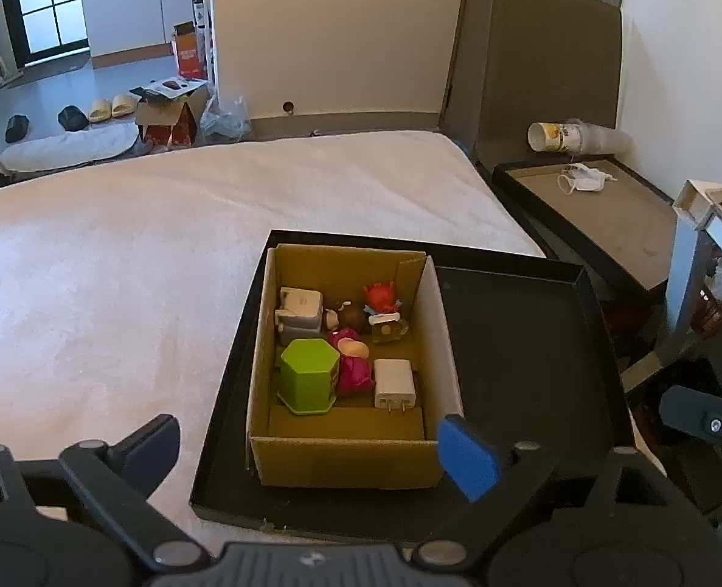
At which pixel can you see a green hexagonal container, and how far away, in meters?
[308, 374], 0.332 meters

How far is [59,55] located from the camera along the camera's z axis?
210.6 centimetres

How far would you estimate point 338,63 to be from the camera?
1391mm

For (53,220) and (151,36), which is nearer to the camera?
(53,220)

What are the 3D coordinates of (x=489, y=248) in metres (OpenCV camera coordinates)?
(0.158, -0.055, 0.539)

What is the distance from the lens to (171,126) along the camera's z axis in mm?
1332

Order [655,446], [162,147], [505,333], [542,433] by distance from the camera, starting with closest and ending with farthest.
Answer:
[542,433], [505,333], [655,446], [162,147]

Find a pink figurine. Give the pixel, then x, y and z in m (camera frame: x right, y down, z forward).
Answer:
(352, 362), at (-0.007, 0.055, 0.361)

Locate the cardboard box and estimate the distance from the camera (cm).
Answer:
(348, 447), 26.2 cm

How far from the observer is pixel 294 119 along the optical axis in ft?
4.849

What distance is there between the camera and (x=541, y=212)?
0.624 meters

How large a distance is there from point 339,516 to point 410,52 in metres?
1.518

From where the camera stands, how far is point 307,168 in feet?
2.059

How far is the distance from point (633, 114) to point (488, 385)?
2.527ft

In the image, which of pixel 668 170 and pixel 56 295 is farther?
pixel 668 170

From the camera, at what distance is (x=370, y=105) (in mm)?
1547

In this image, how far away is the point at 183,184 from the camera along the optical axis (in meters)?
0.581

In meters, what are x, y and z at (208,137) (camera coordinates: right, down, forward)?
(-0.467, -0.492, 1.301)

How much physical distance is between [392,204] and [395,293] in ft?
0.685

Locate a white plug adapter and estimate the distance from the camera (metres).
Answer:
[395,383], 0.360 metres

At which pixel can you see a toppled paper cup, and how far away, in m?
(555, 138), 0.751 m

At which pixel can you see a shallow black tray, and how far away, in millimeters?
(524, 368), 426 millimeters

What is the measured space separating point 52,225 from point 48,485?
22.54 inches
